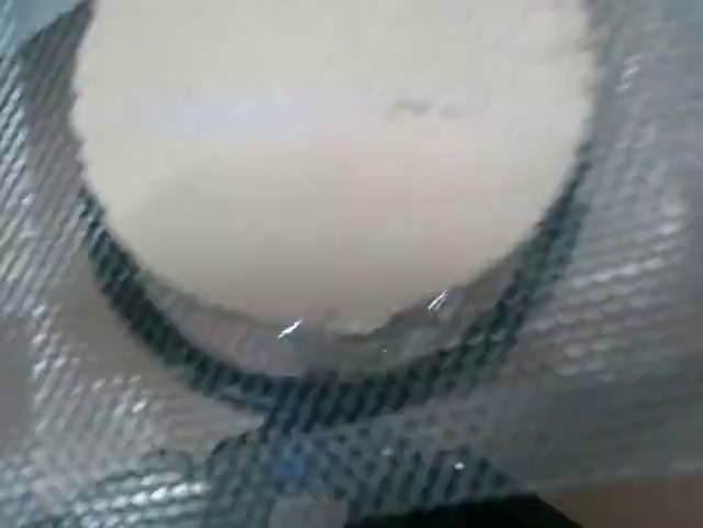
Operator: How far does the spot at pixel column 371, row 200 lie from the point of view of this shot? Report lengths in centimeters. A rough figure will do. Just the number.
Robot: 6
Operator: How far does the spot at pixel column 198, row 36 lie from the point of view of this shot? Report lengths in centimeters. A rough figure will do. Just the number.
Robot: 7
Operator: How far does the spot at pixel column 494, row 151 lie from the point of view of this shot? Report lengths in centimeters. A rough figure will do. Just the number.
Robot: 6
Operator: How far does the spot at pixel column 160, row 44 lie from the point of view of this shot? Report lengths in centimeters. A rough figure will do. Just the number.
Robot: 7
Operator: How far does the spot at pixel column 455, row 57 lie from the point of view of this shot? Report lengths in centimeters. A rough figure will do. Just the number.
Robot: 7
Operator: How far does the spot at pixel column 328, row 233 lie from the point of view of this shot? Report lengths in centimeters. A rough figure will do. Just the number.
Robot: 6
